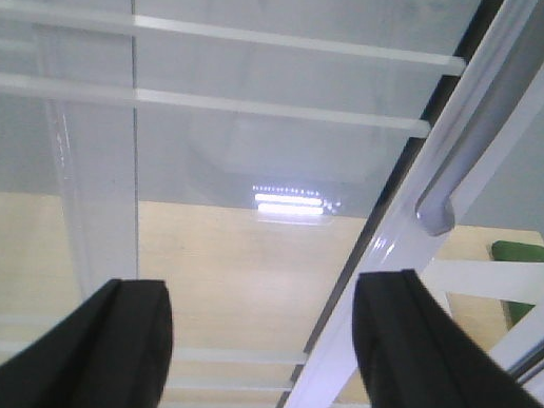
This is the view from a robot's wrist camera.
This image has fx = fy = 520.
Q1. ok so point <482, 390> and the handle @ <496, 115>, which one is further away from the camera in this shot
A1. handle @ <496, 115>

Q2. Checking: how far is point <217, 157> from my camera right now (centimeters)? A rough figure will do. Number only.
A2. 48

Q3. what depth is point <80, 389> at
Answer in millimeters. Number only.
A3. 85

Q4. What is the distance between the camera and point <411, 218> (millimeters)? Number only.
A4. 549

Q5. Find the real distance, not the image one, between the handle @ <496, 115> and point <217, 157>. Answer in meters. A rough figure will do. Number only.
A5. 0.24

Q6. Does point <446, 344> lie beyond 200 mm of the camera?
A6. No.

